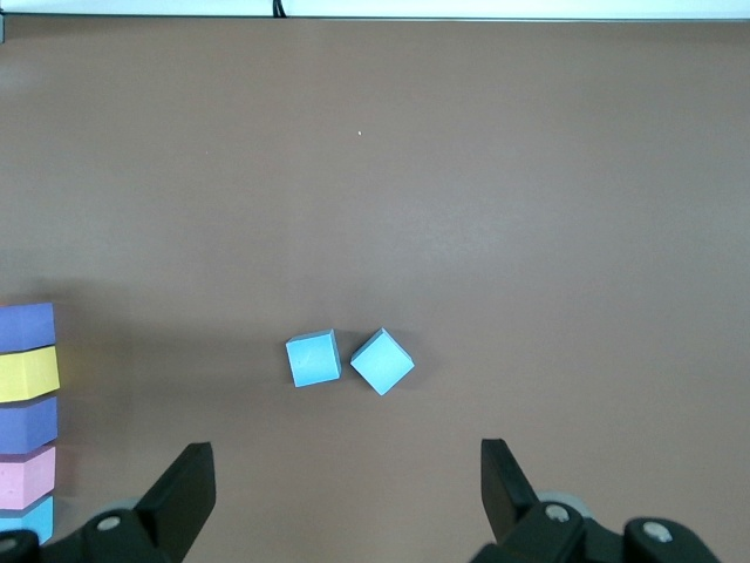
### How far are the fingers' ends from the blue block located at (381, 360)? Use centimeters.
Around 44.2 cm

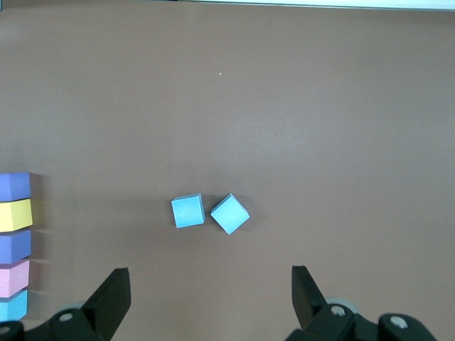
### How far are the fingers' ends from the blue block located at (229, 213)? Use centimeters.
Around 43.6 cm

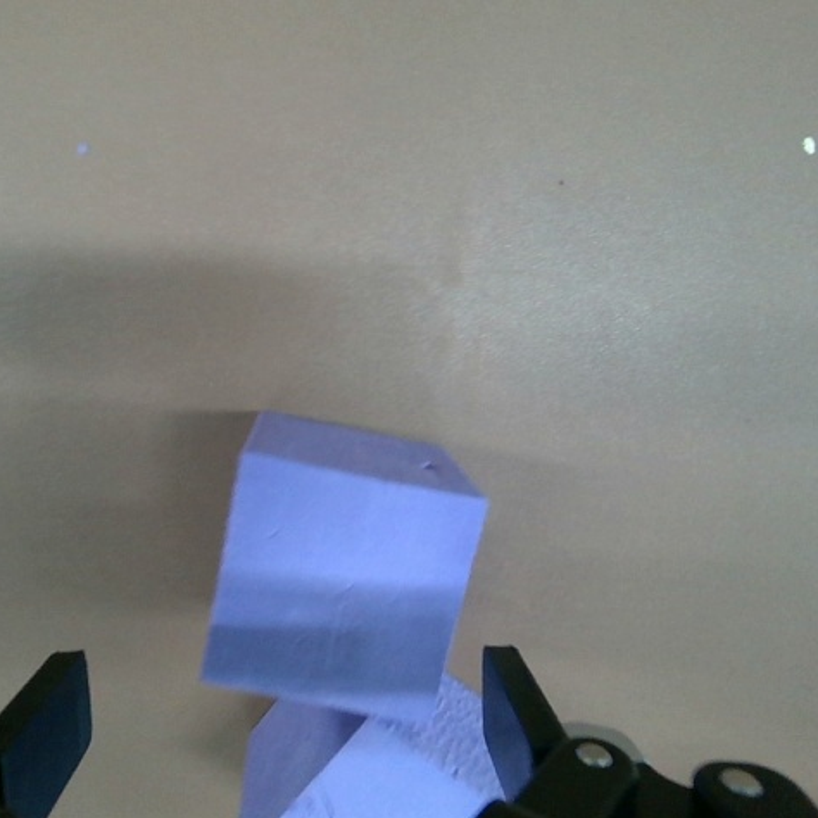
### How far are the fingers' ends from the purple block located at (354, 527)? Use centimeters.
Around 3.7 cm

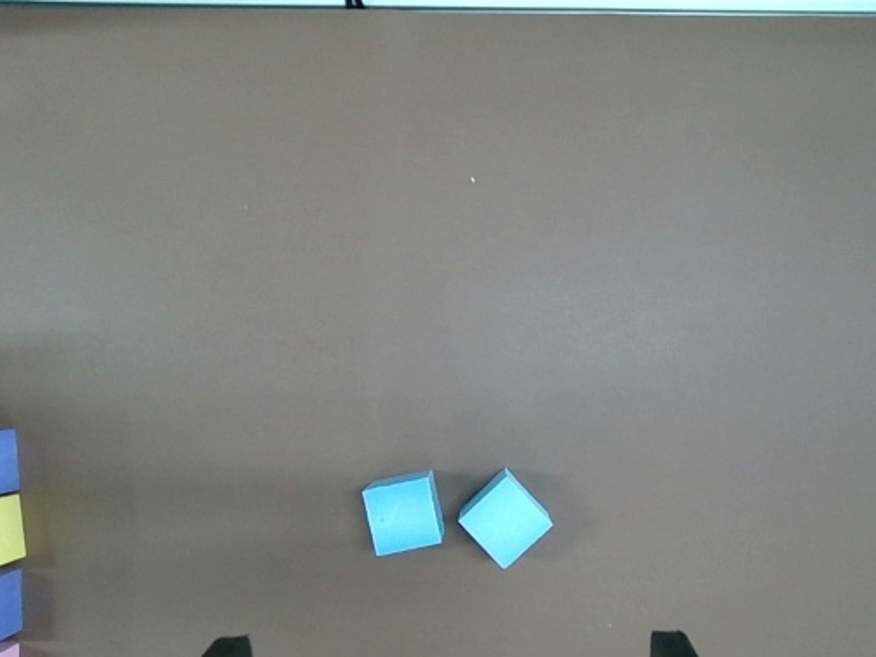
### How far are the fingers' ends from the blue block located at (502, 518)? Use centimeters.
Around 44.2 cm

